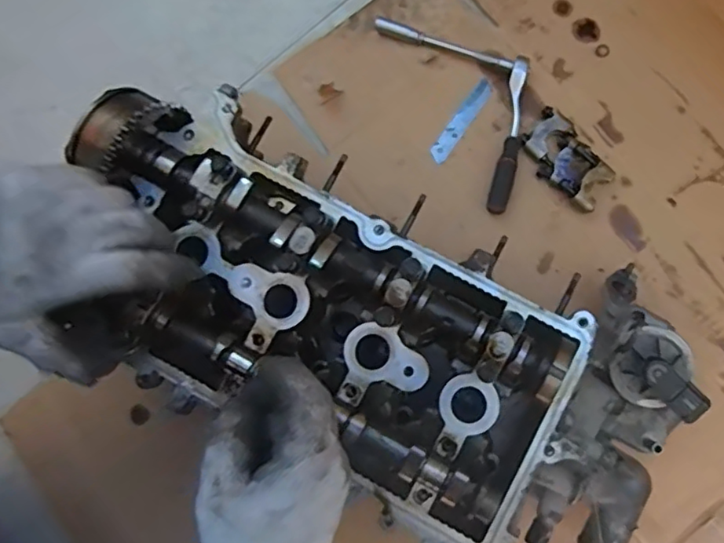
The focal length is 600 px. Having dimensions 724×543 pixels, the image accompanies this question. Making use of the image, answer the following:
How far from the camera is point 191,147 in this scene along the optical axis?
465 millimetres

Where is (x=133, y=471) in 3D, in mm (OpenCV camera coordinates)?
(-195, 173, 564)

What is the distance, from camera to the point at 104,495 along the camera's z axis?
0.567 m

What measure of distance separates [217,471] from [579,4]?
0.527 meters

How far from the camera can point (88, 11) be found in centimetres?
64.4

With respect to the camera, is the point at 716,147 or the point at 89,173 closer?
the point at 89,173

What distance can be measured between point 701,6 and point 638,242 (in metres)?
0.251

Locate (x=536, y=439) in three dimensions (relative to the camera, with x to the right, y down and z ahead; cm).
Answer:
(11.9, 11.3, 39.7)

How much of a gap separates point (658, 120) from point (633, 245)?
4.96 inches

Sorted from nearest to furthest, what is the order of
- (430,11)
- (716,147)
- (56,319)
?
(56,319) < (716,147) < (430,11)

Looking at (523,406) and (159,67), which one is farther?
(159,67)

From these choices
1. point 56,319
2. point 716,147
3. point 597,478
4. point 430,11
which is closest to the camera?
point 56,319

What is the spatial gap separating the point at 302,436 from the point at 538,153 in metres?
0.339

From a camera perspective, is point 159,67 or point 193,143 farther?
point 159,67

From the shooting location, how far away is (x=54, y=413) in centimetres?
58.3

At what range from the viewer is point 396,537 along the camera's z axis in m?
0.554

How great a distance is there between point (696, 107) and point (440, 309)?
34.5cm

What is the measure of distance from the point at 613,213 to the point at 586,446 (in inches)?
8.58

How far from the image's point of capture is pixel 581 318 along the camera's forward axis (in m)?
0.401

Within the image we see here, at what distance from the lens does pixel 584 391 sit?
42.9 centimetres

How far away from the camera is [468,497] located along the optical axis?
38.9cm

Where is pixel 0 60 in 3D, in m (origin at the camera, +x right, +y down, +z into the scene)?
(-0.359, -0.215, 0.645)

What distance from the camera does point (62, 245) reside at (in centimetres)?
36.8
